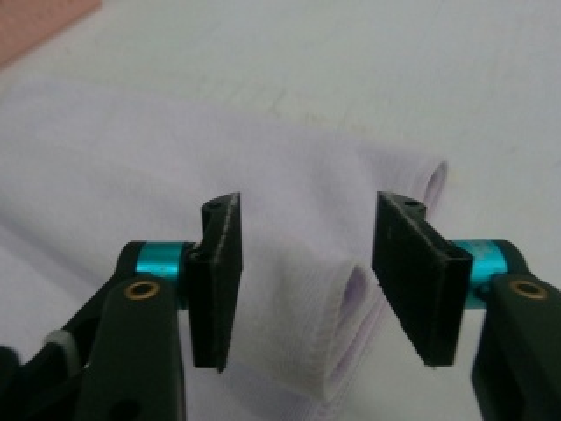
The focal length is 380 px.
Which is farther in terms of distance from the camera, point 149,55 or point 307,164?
point 149,55

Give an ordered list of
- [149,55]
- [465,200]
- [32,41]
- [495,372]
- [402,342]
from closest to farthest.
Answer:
1. [495,372]
2. [402,342]
3. [465,200]
4. [149,55]
5. [32,41]

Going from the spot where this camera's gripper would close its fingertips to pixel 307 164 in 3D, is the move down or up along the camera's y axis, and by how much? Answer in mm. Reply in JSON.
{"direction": "up", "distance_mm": 32}

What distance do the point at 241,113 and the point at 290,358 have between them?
0.18 meters

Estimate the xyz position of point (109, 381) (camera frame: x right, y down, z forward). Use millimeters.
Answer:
(-22, 22, 48)

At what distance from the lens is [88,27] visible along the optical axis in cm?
45.4

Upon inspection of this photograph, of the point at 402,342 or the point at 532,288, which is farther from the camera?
the point at 402,342

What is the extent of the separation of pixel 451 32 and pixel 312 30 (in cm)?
11.2

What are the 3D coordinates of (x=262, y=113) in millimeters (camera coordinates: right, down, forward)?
(-13, -68, 267)

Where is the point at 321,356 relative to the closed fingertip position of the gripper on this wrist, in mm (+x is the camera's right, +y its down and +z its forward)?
(5, 32, -13)

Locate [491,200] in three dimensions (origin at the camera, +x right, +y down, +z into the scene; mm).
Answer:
(102, -5, 187)

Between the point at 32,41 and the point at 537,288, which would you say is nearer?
the point at 537,288

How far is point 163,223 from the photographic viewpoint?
177 mm

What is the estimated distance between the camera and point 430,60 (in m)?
0.27

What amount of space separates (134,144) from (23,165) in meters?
0.07

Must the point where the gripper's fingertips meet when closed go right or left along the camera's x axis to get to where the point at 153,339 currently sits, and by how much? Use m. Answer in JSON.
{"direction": "left", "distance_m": 0.024}

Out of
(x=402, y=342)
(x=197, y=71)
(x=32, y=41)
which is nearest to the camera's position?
(x=402, y=342)

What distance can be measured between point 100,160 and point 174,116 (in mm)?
72

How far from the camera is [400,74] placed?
26.7 cm

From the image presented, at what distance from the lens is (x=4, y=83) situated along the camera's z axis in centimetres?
39.2

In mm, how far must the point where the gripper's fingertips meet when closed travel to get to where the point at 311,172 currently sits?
99

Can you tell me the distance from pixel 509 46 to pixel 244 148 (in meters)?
0.20

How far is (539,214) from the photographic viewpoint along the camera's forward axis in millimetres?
178

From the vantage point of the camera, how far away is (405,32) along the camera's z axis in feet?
0.99

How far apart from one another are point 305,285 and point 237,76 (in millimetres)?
241

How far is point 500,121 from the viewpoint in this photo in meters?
0.22

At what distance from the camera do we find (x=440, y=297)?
72 mm
